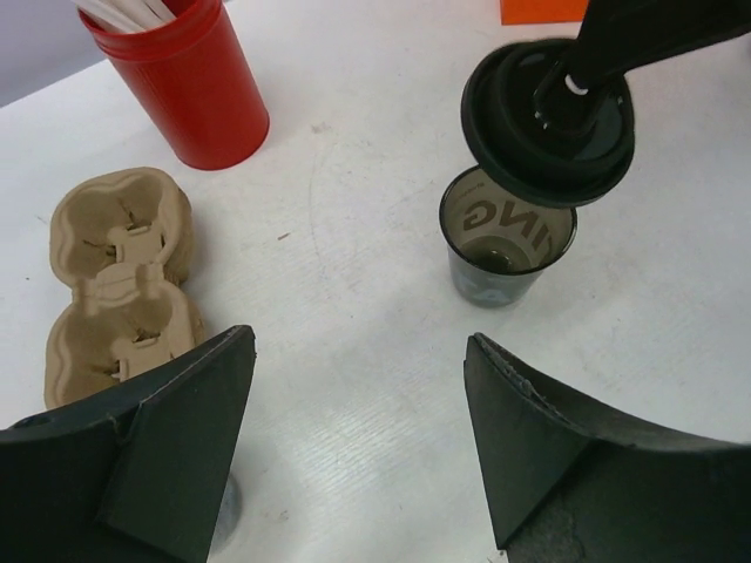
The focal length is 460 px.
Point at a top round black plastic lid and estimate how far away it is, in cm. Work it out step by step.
Location: (554, 143)
Opposite edges: (475, 69), (623, 176)
Span in pixels = sqrt((623 - 475)^2 + (176 - 69)^2) = 183 px
Real span: about 8.7 cm
Distance from the camera = focal length * real span / span in pixels = 460 * 8.7 / 183 = 21.9 cm
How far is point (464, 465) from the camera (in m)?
0.33
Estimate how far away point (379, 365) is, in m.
0.36
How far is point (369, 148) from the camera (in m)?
0.46
